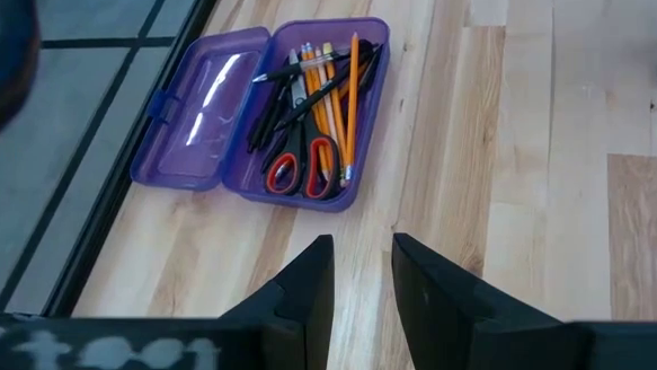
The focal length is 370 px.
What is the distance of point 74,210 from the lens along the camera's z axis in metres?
1.676

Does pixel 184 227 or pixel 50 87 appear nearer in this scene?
pixel 184 227

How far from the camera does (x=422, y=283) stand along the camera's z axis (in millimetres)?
80

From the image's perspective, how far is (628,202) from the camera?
0.926 ft

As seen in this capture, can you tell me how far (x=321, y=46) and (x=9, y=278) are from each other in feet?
6.361

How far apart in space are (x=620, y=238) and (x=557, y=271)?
5.4cm

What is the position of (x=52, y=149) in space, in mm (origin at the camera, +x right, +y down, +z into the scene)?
(-1438, -185, 1897)

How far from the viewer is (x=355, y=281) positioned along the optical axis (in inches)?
12.54

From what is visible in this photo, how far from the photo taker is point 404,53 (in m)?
0.406

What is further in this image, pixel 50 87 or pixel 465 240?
pixel 50 87

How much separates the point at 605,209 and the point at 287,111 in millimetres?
310

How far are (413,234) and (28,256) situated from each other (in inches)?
77.29

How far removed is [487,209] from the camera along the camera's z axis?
31.1 centimetres

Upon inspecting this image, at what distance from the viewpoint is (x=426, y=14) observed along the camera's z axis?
16.56 inches

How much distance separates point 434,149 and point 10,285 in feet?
6.609

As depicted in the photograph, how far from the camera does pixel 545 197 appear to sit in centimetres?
30.2

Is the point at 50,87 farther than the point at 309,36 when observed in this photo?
Yes

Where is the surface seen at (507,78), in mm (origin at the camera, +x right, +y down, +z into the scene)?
(177, -105, 357)

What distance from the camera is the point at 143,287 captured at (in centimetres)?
37.8

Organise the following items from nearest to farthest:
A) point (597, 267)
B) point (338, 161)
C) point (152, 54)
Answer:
1. point (597, 267)
2. point (338, 161)
3. point (152, 54)

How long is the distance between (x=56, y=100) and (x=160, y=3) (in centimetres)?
81.0

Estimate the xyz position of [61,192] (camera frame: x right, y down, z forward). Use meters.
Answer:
(-1.283, 0.035, 1.749)

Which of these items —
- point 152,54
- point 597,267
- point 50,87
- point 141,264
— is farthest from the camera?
point 50,87
